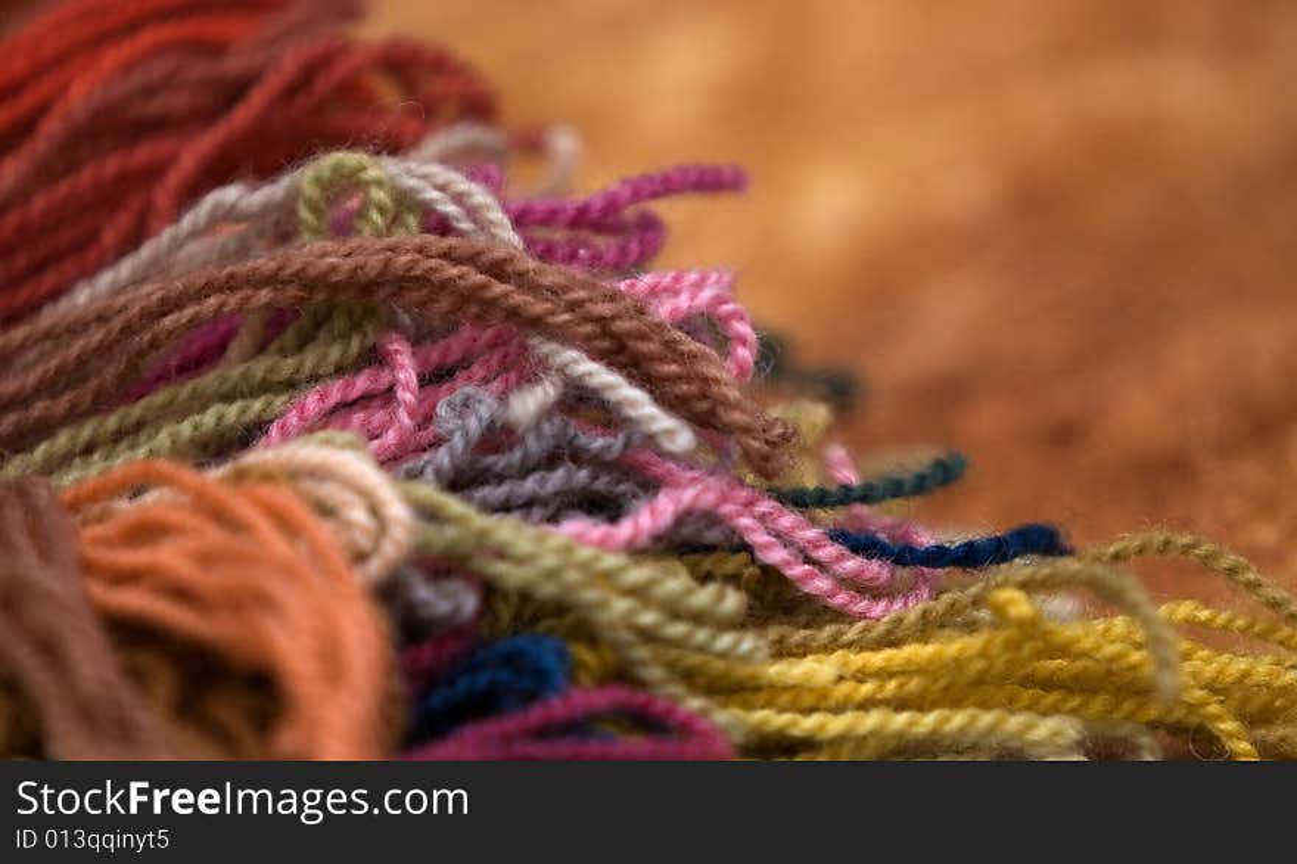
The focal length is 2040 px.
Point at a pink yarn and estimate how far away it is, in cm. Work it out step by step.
Pixel: (574, 748)
Edge pixels: (406, 754), (715, 727)
Size in pixels = √((715 - 406)² + (754 - 727)²) = 310 px
Physical size ≈ 3.4 cm
Depth = focal length · physical size / size in pixels = 2040 · 3.4 / 310 = 22.4 cm
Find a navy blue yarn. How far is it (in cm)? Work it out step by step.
Pixel: (958, 552)
Edge pixels: (829, 537), (1064, 546)
Size in pixels = √((1064 - 829)² + (546 - 537)²) = 235 px
Physical size ≈ 3.0 cm
Depth = focal length · physical size / size in pixels = 2040 · 3.0 / 235 = 26.0 cm
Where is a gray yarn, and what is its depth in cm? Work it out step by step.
Pixel: (513, 460)
Edge pixels: (398, 469), (637, 440)
Size in pixels = √((637 - 398)² + (469 - 440)²) = 241 px
Physical size ≈ 2.9 cm
Depth = focal length · physical size / size in pixels = 2040 · 2.9 / 241 = 24.5 cm
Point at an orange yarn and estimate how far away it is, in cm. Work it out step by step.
Pixel: (242, 594)
Edge pixels: (98, 476), (386, 724)
Size in pixels = √((386 - 98)² + (724 - 476)²) = 380 px
Physical size ≈ 4.1 cm
Depth = focal length · physical size / size in pixels = 2040 · 4.1 / 380 = 22.0 cm
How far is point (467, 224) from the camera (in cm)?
26.1
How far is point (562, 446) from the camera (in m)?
0.25
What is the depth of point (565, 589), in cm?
23.2
